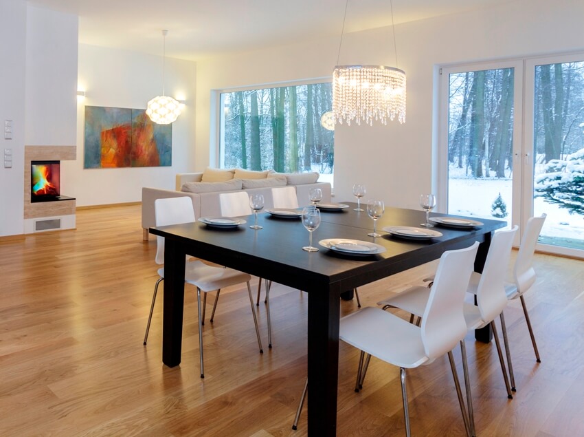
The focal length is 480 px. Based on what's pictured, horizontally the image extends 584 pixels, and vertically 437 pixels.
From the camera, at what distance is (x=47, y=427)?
2.05 meters

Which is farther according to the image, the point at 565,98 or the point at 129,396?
the point at 565,98

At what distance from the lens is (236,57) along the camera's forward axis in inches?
348

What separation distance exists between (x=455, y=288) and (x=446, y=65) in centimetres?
506

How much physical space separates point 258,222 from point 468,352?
58.7 inches

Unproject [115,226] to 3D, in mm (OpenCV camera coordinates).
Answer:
(-2545, 109, 6945)

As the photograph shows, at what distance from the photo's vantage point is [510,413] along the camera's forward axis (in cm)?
222

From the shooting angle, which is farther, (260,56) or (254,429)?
(260,56)

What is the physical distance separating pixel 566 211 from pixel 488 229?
3.14 metres

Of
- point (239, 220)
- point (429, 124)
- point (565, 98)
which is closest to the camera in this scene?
point (239, 220)

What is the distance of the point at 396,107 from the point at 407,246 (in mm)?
2475

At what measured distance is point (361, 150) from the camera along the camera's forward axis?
705 centimetres

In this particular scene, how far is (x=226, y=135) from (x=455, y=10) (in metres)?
5.13

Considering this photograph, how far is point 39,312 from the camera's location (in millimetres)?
3424

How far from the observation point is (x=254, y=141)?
9094 mm

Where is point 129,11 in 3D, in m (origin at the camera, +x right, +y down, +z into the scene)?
(-2.09, -2.66, 6.19)

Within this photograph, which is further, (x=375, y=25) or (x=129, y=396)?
(x=375, y=25)

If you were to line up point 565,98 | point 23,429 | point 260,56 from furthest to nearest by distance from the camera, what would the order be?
point 260,56, point 565,98, point 23,429

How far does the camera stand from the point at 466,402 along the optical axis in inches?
87.7

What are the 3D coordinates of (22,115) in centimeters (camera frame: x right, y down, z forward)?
(-329, -126, 587)

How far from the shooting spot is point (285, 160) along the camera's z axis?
28.0ft

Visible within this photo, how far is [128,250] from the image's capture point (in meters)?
5.46

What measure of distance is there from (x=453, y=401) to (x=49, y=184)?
5.99m
